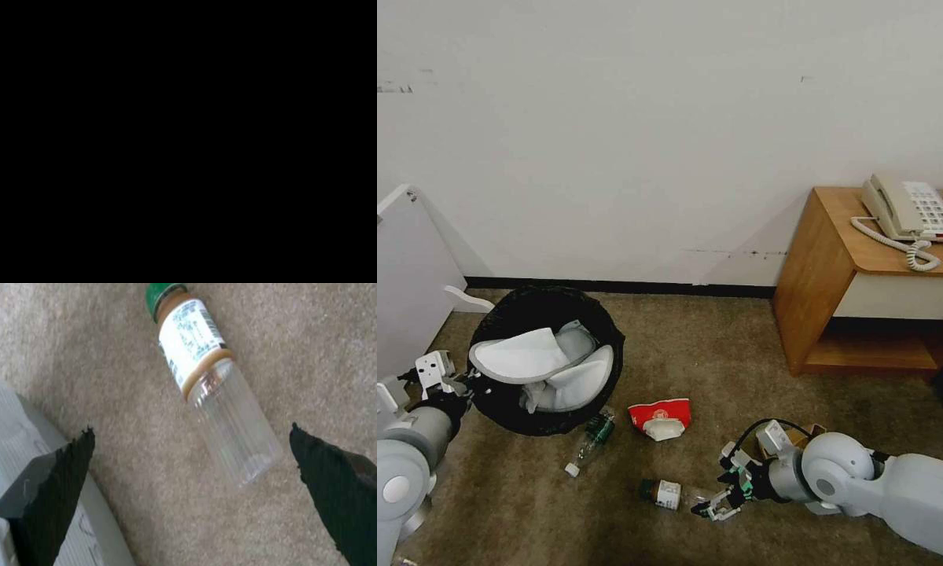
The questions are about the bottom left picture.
Point x=251, y=523 from the green-capped bottle @ x=210, y=395, distance?
[a] 23 centimeters
[b] 11 centimeters
[c] 49 centimeters
[d] 5 centimeters
=> b
What's the z-distance of the green-capped bottle @ x=210, y=395 from the camera?
[a] 13 centimeters
[b] 63 centimeters
[c] 22 centimeters
[d] 37 centimeters
=> c
how far point x=170, y=496 from point x=264, y=534
[a] 20 centimeters
[b] 5 centimeters
[c] 10 centimeters
[d] 3 centimeters
=> c
Does the camera see point x=25, y=311 from a shorter distance than point x=251, y=523?
[a] Yes
[b] No
=> b
What depth does the camera see point x=280, y=487 at?
[a] 23 centimeters
[b] 35 centimeters
=> a
Calculate the distance from point x=280, y=487 to point x=374, y=307.
[a] 14 centimeters
[b] 21 centimeters
=> a
Tell me the distance from the viewpoint to point x=170, y=496.
[a] 17 centimeters
[b] 27 centimeters
=> b
Please tell me the depth of point x=264, y=534 as seen from the camera.
[a] 15 centimeters
[b] 6 centimeters
[c] 9 centimeters
[d] 24 centimeters
=> d
